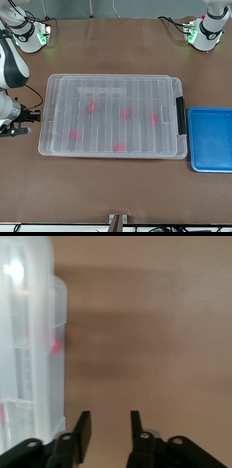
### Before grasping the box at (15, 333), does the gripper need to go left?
yes

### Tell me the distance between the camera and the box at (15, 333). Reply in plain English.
Roughly 21.5 cm.

